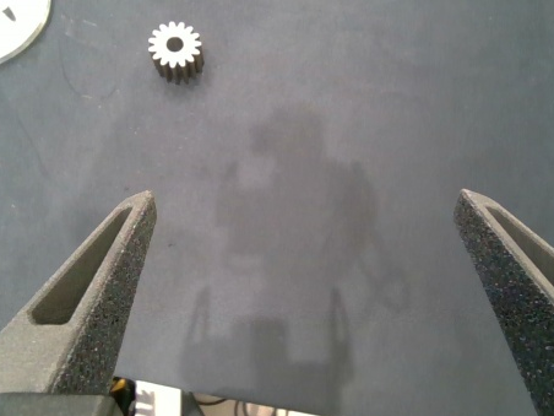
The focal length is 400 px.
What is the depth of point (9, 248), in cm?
30.8
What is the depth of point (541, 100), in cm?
36.2
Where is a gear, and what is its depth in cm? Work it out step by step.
Position in the image: (174, 42)
Edges: (168, 25), (186, 81)
Span in pixels = sqrt((186 - 168)^2 + (81 - 25)^2) = 59 px
Real span ≈ 4.6 cm
Distance = focal length * real span / span in pixels = 400 * 4.6 / 59 = 31.2 cm
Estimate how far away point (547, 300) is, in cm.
8.3
